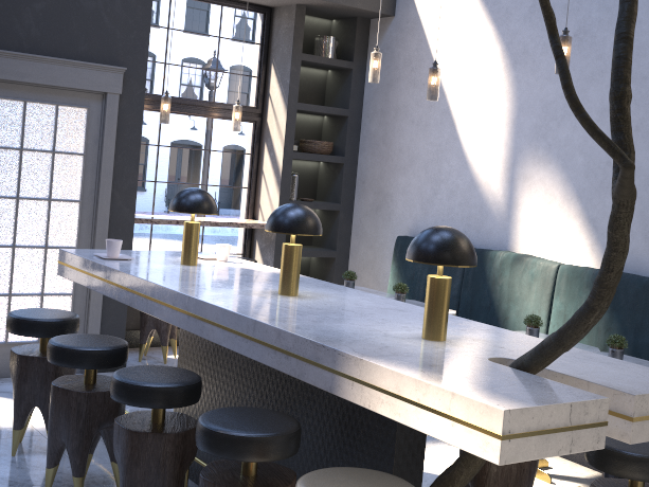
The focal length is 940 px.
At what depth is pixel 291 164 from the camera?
8.08m

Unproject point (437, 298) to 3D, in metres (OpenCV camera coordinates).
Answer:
(0.41, 0.20, 3.41)

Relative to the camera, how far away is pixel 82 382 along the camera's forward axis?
14.6ft

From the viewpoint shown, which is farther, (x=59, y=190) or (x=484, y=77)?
(x=484, y=77)

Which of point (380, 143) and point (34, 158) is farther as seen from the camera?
point (380, 143)

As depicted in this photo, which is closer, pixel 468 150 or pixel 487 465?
pixel 487 465

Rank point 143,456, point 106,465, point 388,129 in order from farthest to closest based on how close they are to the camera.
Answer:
point 388,129, point 106,465, point 143,456

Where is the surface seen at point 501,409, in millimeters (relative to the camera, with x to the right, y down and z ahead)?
(469, 438, 2501)

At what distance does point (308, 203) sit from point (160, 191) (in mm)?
1287

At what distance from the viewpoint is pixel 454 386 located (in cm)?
271

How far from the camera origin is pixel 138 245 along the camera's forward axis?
7.82 metres

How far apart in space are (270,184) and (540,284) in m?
2.74

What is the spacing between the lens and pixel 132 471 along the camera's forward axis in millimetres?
3785

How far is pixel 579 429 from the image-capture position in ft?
8.77

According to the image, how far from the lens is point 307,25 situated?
27.8 feet

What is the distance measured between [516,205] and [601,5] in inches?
60.8

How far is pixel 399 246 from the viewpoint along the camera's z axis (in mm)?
7705

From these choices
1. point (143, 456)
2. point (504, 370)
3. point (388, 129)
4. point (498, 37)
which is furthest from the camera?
point (388, 129)

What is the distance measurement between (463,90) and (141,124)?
2508 millimetres

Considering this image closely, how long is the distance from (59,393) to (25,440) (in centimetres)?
108

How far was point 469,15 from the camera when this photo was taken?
7.32 metres

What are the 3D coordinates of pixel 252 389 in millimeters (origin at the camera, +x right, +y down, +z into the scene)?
(-330, 668, 4371)

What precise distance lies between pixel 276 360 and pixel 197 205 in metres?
1.73
